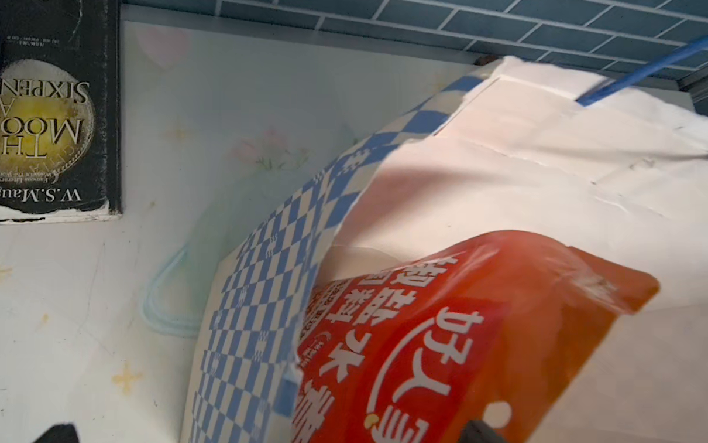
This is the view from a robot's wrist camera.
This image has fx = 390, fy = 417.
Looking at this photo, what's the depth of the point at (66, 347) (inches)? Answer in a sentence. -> The distance from the camera to the point at (66, 347) is 11.0 inches.
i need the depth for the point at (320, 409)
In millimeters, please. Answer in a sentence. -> The z-distance from the camera to the point at (320, 409) is 180 millimeters.
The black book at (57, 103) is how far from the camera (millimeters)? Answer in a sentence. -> The range from the camera to the black book at (57, 103) is 295 millimeters.
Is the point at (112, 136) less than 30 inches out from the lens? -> yes
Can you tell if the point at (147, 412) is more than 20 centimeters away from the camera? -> yes
